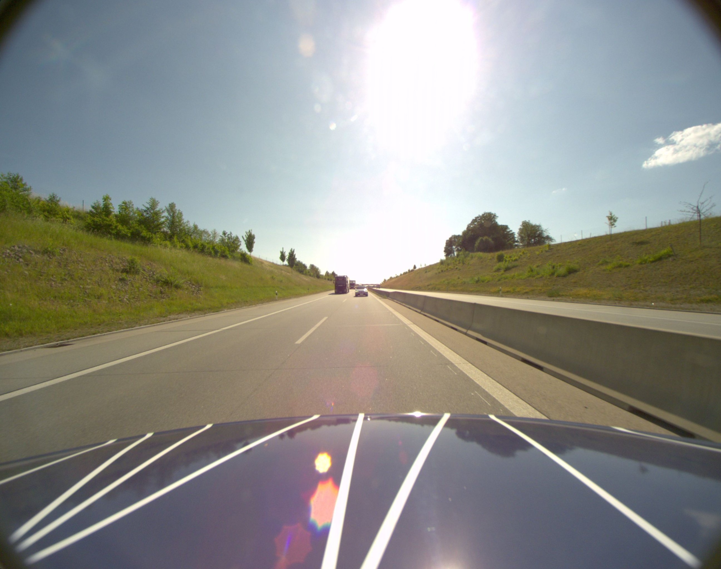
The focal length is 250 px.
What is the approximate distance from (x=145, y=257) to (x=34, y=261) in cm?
1036

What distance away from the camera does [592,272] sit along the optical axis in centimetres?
2515

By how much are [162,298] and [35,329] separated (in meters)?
7.89

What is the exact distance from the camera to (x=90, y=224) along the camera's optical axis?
68.1 feet

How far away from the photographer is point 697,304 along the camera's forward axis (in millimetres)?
13874

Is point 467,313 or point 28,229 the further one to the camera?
point 28,229

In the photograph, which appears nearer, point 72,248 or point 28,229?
point 28,229

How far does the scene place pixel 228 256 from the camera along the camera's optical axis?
132 ft

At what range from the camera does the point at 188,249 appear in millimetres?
32244

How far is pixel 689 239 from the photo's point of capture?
2170 cm

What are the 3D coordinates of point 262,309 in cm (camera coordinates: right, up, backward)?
(-789, -174, -2006)

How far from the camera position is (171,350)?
7.26 metres

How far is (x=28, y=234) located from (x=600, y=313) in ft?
108

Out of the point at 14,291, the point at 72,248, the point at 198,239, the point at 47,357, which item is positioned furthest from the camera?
the point at 198,239

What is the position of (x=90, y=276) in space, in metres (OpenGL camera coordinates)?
(-15.71, 0.62, -14.66)

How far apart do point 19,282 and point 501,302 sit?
2894 centimetres

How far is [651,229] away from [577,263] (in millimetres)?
8921

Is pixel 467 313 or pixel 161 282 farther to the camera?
pixel 161 282

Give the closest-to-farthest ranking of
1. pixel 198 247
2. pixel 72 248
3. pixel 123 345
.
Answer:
1. pixel 123 345
2. pixel 72 248
3. pixel 198 247

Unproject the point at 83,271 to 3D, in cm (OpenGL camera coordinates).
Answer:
(-1592, 88, -1449)

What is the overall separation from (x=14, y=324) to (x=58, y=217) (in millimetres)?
16756

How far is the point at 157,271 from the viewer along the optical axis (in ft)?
69.2

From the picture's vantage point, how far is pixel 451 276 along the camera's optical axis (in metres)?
69.5
